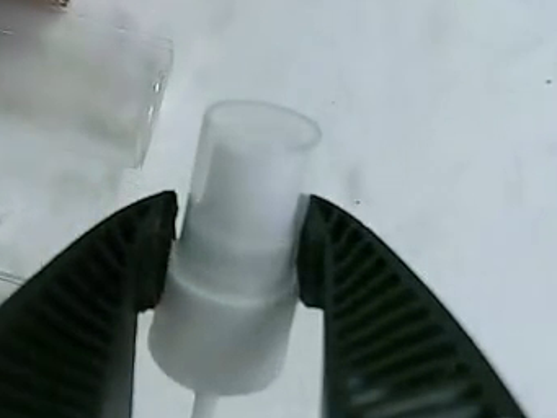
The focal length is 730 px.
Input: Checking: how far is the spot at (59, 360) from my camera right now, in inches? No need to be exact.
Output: 4 in
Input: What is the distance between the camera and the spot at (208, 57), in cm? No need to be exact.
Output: 26 cm
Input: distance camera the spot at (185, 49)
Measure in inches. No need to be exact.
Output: 10 in
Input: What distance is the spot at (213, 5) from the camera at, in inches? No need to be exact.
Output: 10 in
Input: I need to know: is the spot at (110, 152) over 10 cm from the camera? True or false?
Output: true
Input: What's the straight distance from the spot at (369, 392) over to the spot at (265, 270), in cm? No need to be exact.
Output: 4 cm
